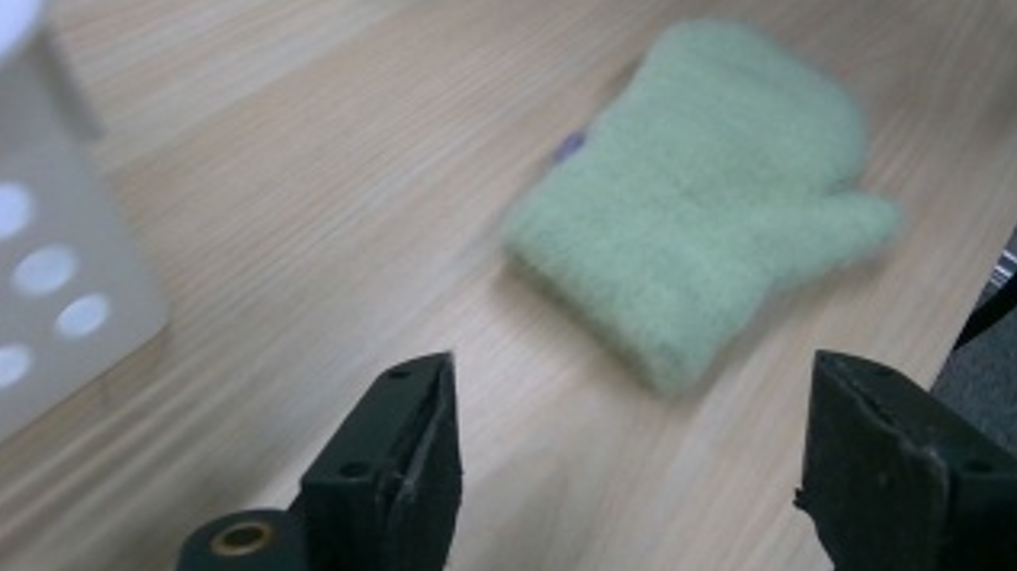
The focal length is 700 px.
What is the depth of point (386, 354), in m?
0.160
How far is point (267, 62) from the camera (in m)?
0.195
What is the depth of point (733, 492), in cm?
16.0
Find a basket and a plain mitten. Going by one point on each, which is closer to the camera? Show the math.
Basket: at (1, 238), depth ≈ 10.4 cm
Plain mitten: at (700, 194), depth ≈ 17.2 cm
Depths: 10.4 < 17.2
Answer: basket
